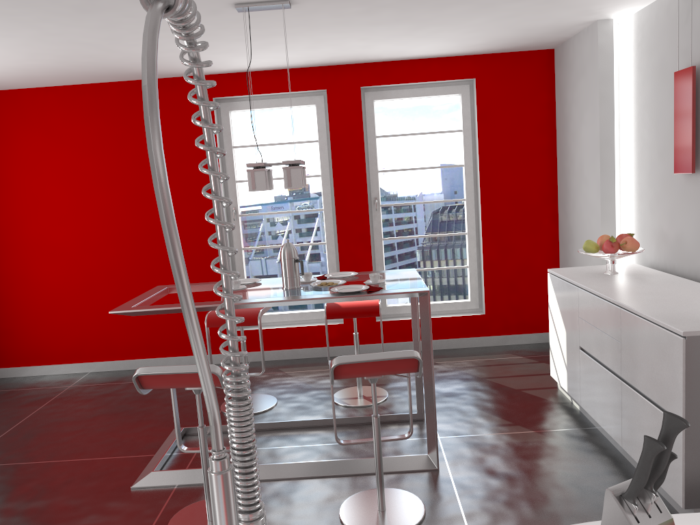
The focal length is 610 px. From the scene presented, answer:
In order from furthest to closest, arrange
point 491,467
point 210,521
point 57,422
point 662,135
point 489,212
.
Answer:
1. point 489,212
2. point 57,422
3. point 662,135
4. point 491,467
5. point 210,521

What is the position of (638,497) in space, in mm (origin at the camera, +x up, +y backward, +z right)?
(-390, -1005, 478)

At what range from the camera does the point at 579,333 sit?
3.74m

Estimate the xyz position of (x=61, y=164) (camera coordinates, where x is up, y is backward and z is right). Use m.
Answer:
(0.88, -5.41, -2.57)

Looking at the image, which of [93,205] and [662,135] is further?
[93,205]

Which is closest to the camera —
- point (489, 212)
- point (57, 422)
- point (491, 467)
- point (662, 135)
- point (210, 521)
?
point (210, 521)

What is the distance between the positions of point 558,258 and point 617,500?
473 cm

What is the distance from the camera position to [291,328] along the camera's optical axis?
5.59 meters

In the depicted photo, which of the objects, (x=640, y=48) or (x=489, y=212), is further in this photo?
(x=489, y=212)

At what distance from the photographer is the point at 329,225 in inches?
219

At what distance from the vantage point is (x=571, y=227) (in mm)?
5106

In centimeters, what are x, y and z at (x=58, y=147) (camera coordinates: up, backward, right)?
(103, -540, -259)

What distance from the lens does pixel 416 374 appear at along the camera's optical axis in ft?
8.95

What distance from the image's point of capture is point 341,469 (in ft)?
11.0

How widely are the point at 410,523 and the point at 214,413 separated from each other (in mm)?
2446

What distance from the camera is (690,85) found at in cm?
344

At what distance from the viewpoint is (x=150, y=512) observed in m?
3.08

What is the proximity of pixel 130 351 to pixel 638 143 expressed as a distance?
461 cm

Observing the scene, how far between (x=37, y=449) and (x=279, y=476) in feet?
5.85

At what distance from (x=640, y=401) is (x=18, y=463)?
3.63 metres

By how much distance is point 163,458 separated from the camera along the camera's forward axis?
3.60 meters

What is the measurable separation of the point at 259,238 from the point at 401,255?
4.35 feet
